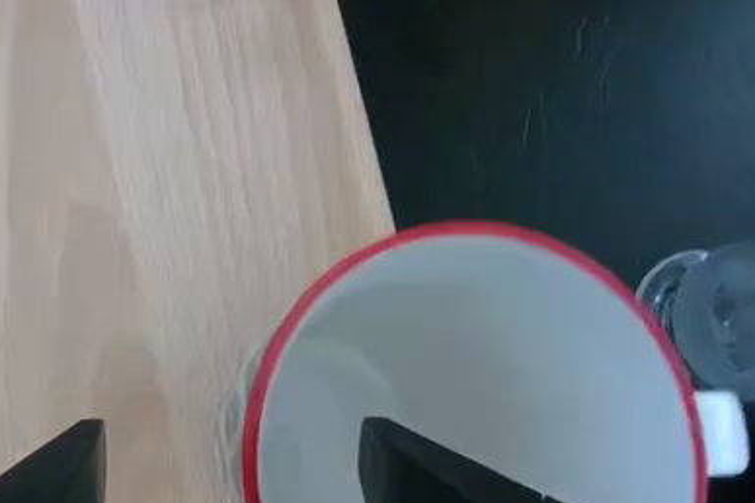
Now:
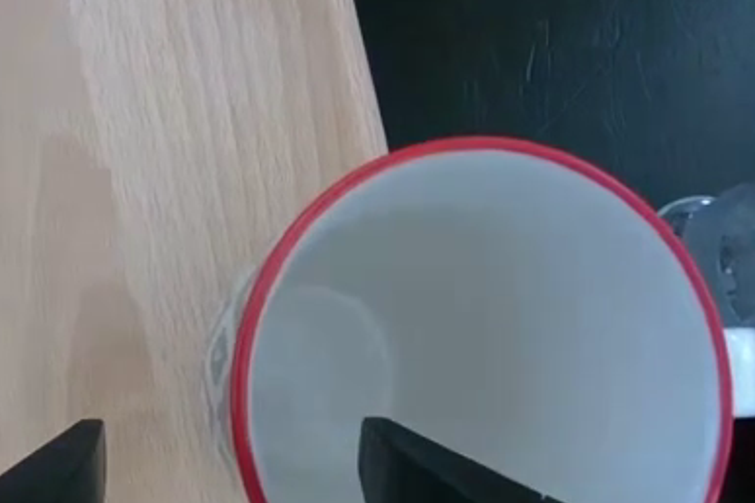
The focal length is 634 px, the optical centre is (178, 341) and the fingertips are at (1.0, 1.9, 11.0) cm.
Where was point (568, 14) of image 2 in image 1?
[564, 86]
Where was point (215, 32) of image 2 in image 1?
[229, 108]
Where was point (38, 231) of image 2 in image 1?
[62, 291]
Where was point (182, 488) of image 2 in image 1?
out of view
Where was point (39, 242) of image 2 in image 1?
[63, 301]
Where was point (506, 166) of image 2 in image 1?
[494, 250]
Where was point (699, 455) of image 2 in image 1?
[680, 493]
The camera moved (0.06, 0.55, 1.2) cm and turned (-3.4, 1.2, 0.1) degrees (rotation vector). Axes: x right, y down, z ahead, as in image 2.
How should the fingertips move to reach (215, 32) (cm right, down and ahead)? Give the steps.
Match in image 1: (229, 108)
Lens distortion: small
With the camera's turn undone = (229, 108) rotated by (3.4, -1.2, -0.1) degrees = (216, 65)
Shift in y = 65 - 32 = 33 px
Pixels from centre = 65 - 341 = -276 px
Depth = (focal length * move down - pixels from centre * move ahead) / shift = (634 * 0.55 - (-276) * 1.2) / 33 = (348.7 - (-331.2)) / 33 = 679.9 / 33 = 20.6 cm
Right of the camera = (x - centre x) * depth / focal length = (215 - 178) * 20.6 / 634 = 1.2 cm
Down from the camera = (y - centre y) * depth / focal length = (32 - 341) * 20.6 / 634 = -10.0 cm
Offset = (right, down, depth) - fingertips = (1.2, -10.0, 20.6) - (1.0, 1.9, 11.0) = (0.2, -11.9, 9.6) cm
Between the fingers? no
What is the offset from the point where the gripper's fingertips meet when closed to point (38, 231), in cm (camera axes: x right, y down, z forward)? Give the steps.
Match in image 1: (62, 291)
Lens distortion: small
With the camera's turn undone = (62, 291) rotated by (3.4, -1.2, -0.1) degrees = (47, 253)
Shift in y = 253 - 231 = 22 px
Pixels from centre = 253 - 341 = -88 px
Depth = (focal length * move down - pixels from centre * move ahead) / shift = (634 * 0.55 - (-88) * 1.2) / 22 = (348.7 - (-105.6)) / 22 = 454.3 / 22 = 20.7 cm
Right of the camera = (x - centre x) * depth / focal length = (38 - 178) * 20.7 / 634 = -4.6 cm
Down from the camera = (y - centre y) * depth / focal length = (231 - 341) * 20.7 / 634 = -3.6 cm
Offset = (right, down, depth) - fingertips = (-4.6, -3.6, 20.7) - (1.0, 1.9, 11.0) = (-5.6, -5.5, 9.7) cm
Between the fingers? no
